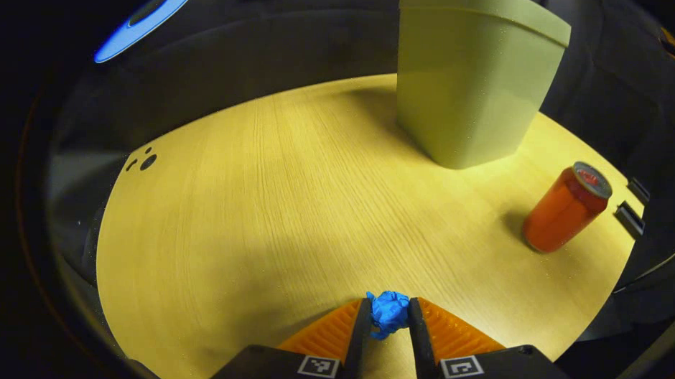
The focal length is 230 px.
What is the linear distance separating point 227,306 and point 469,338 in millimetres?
207

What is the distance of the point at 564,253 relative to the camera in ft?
0.525

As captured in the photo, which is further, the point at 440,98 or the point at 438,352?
the point at 440,98

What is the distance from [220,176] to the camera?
0.316 m

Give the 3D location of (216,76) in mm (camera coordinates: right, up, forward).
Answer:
(-275, 270, 390)

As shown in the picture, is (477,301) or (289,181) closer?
(477,301)

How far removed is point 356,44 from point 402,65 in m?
0.235

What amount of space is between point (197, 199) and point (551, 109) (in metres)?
0.892

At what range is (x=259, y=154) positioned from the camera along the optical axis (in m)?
0.341

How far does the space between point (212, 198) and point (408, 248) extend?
25.7 cm

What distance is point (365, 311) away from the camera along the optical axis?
0.392 feet

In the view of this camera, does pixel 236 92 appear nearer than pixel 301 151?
No

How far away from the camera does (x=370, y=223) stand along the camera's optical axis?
0.232 meters

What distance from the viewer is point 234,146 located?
36.7 centimetres

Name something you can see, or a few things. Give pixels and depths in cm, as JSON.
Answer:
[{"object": "pale wooden counter", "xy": [249, 207], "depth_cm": 26.5}, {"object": "pale green plastic desktop bin", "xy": [475, 79], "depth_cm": 17.1}]

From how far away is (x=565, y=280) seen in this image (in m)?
0.138

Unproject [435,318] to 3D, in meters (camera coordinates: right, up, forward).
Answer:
(0.050, -0.081, 0.099)

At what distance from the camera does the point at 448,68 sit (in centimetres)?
19.4
